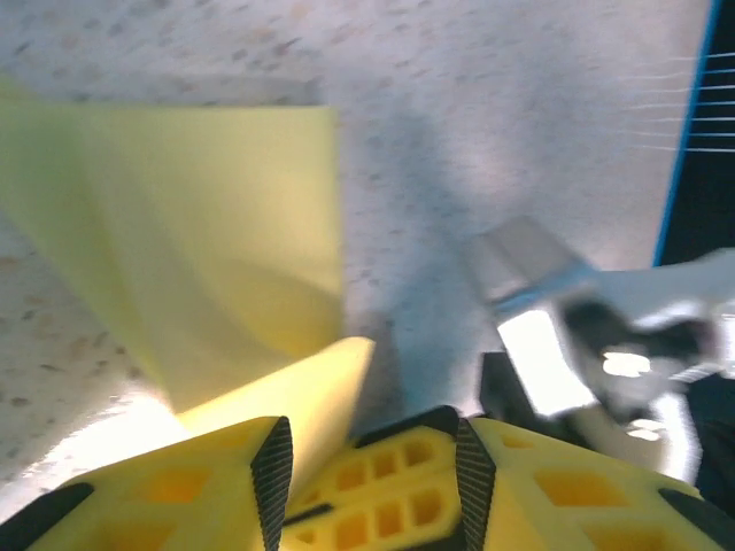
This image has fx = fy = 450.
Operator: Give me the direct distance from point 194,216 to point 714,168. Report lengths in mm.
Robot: ~642 mm
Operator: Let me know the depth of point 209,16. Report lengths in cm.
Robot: ~9.6 cm
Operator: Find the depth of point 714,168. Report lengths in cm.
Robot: ~53.5 cm
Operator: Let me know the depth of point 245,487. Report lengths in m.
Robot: ~0.065 m
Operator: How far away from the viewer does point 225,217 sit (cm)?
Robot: ~10.9 cm
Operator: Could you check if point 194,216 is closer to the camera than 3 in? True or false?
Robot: false
